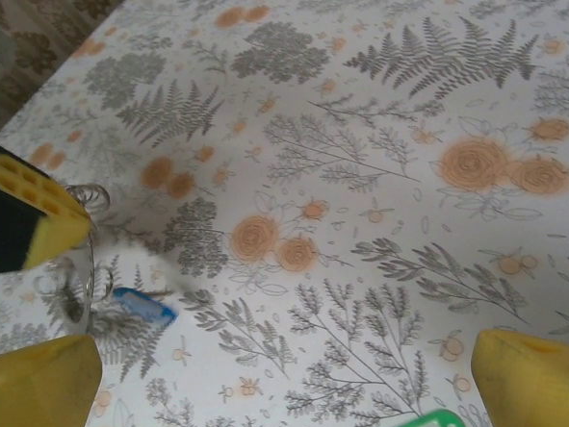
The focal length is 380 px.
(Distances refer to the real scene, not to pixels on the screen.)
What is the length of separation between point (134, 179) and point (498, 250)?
1.109 feet

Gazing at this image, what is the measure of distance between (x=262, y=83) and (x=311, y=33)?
0.080 meters

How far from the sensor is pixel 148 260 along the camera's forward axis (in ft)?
1.094

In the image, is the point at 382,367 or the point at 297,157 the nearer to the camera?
the point at 382,367

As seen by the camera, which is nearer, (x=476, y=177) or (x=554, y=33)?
(x=476, y=177)

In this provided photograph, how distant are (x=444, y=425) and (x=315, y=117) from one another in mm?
252

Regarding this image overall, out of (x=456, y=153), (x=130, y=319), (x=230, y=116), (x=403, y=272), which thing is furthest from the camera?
(x=230, y=116)

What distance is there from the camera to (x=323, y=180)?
0.308 m

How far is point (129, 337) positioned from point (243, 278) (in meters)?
0.106

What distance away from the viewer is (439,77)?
31.4 cm

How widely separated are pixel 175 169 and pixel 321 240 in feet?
0.586

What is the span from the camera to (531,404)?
75mm

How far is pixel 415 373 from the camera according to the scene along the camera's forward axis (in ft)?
0.722

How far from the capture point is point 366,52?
35.9cm

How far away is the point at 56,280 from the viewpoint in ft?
1.194

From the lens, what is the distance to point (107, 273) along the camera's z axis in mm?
344

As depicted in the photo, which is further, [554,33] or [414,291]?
[554,33]

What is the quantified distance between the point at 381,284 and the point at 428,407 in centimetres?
7.6

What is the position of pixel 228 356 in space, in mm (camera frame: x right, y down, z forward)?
(-39, 101, 265)

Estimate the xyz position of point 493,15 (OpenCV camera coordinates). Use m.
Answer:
(0.184, -0.174, 0.325)

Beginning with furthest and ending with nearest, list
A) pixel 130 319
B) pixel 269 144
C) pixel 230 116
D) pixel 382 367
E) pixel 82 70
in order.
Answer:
pixel 82 70
pixel 230 116
pixel 269 144
pixel 130 319
pixel 382 367

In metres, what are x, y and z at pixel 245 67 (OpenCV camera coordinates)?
(-0.044, -0.163, 0.417)

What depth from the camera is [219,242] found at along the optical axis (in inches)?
12.41
